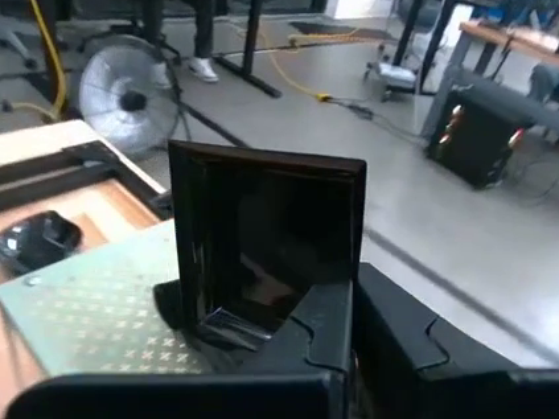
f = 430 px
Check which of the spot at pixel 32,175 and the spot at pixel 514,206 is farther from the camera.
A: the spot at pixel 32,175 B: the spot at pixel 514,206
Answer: B
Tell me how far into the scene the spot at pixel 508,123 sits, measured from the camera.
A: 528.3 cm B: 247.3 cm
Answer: B
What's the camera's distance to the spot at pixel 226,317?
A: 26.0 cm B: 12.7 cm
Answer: B
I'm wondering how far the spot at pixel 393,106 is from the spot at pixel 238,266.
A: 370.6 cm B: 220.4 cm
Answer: A
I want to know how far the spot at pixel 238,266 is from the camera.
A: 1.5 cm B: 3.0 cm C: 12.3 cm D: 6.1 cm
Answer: C
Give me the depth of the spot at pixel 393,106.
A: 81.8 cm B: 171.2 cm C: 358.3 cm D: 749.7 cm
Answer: C
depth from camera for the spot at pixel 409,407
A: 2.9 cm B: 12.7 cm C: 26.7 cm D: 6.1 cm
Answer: D
